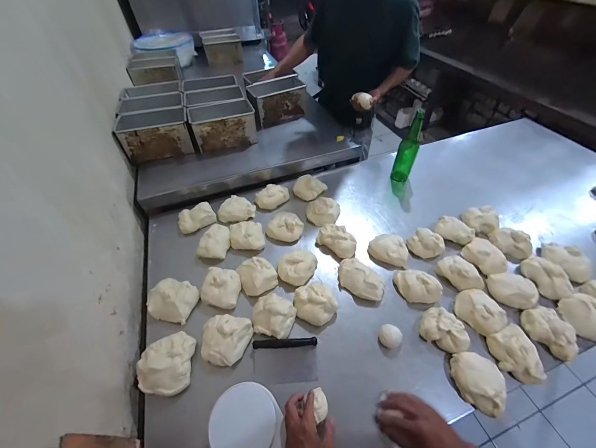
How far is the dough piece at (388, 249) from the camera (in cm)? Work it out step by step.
Edge pixels: (367, 251), (408, 251)
True span ≈ 12.9 cm
Apparent span = 408 - 367 = 41 px
Focal length ≈ 260 px
Depth = focal length * true span / apparent span = 260 * 12.9 / 41 = 81.8 cm
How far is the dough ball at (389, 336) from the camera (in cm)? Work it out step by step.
Edge pixels: (390, 323), (390, 349)
True span ≈ 6.4 cm
Apparent span = 349 - 323 = 26 px
Depth = focal length * true span / apparent span = 260 * 6.4 / 26 = 64.0 cm
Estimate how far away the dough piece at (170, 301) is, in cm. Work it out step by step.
Edge pixels: (147, 298), (199, 298)
True span ≈ 14.4 cm
Apparent span = 199 - 147 = 52 px
Depth = focal length * true span / apparent span = 260 * 14.4 / 52 = 72.0 cm
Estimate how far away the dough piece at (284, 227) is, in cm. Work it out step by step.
Edge pixels: (266, 227), (304, 227)
True span ≈ 12.8 cm
Apparent span = 304 - 266 = 38 px
Depth = focal length * true span / apparent span = 260 * 12.8 / 38 = 87.6 cm
